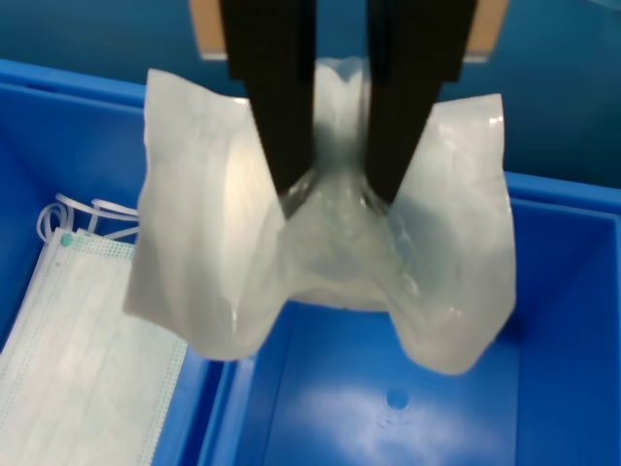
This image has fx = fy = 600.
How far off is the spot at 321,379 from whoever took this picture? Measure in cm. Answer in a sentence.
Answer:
From where the picture was taken, the spot at 321,379 is about 33.2 centimeters away.
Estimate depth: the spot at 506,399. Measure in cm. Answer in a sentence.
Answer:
The picture puts the spot at 506,399 at a depth of 33.0 centimeters.
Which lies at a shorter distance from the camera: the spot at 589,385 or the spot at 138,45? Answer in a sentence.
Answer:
Weighing the spot at 589,385 against the spot at 138,45 for camera distance, the nearer is the spot at 589,385.
